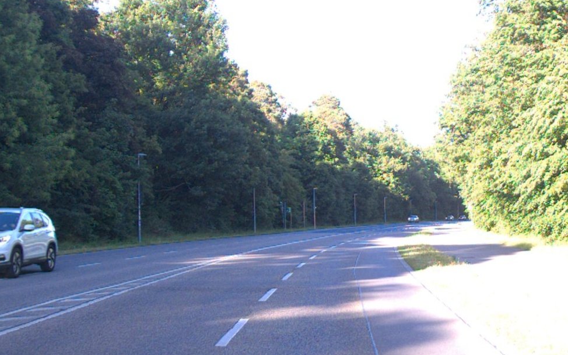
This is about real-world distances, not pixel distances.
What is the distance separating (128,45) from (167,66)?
3513 millimetres

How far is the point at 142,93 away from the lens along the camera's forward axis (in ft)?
239

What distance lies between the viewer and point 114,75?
59.6 metres

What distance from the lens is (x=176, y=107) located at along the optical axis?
68987 mm

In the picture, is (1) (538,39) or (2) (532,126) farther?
(1) (538,39)

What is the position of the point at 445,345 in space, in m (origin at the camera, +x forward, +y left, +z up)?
(11.14, -1.94, -1.92)

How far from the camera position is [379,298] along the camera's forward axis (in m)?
17.4

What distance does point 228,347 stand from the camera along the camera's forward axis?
35.8 feet

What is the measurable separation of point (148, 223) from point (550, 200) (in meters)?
35.2

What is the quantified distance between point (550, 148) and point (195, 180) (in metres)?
41.0

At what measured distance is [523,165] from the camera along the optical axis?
4237cm

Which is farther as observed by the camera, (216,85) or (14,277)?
(216,85)

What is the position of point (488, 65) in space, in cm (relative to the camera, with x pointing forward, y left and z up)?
(4831, -1060, 553)

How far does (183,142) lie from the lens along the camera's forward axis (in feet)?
229

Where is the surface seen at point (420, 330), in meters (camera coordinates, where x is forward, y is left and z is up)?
(12.66, -1.85, -1.99)

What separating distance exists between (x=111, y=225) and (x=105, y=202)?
2299 mm

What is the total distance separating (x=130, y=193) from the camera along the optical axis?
5775 cm

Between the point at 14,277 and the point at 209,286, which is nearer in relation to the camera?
the point at 209,286

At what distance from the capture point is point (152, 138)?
244 ft

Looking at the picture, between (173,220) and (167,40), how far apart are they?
1358 cm

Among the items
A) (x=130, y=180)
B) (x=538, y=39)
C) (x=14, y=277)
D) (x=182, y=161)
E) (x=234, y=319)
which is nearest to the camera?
(x=234, y=319)

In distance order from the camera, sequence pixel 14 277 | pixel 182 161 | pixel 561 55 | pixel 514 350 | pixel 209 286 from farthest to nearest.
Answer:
pixel 182 161
pixel 561 55
pixel 14 277
pixel 209 286
pixel 514 350

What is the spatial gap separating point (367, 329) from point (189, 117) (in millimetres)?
58207
